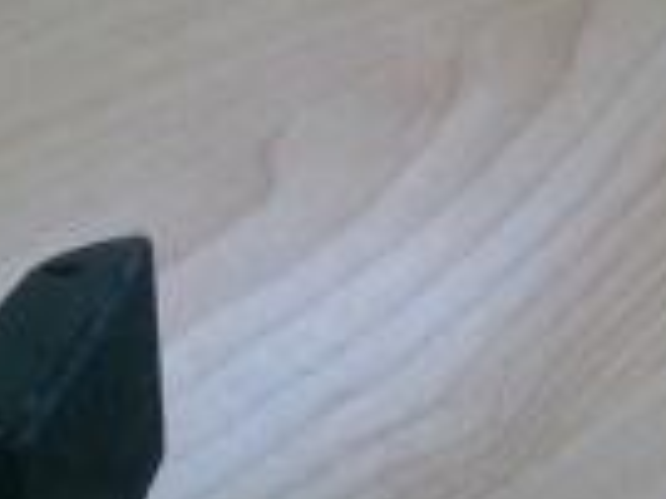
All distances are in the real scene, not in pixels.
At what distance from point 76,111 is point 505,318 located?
94 millimetres

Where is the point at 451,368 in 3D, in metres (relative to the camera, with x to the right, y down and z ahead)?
(0.021, 0.021, 0.193)

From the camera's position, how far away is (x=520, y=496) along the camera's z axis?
0.181 metres

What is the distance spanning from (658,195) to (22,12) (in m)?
0.140

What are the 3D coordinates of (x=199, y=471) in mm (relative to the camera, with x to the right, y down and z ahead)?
(-22, 36, 176)

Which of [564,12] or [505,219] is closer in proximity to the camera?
[505,219]

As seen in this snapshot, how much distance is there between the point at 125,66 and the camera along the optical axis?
22.5 centimetres

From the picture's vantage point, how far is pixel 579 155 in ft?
0.748

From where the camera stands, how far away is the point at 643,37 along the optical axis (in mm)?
253

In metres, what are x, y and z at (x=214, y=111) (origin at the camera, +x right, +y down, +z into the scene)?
(-0.024, -0.028, 0.221)

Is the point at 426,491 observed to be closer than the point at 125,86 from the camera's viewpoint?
Yes

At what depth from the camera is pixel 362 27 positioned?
9.52 inches

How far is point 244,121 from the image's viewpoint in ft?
0.724

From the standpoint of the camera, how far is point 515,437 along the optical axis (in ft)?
0.614

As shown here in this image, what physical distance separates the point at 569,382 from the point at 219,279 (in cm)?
6.7

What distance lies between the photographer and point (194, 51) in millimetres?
230

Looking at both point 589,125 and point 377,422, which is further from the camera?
point 589,125

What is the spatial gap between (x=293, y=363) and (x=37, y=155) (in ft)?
0.215

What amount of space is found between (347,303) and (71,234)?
2.06 inches

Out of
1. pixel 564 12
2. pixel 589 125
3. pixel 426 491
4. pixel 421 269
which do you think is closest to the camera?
pixel 426 491

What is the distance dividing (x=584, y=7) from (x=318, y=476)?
0.139 m

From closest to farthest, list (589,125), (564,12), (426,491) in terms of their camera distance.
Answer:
(426,491)
(589,125)
(564,12)

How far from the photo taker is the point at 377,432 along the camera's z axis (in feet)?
0.604
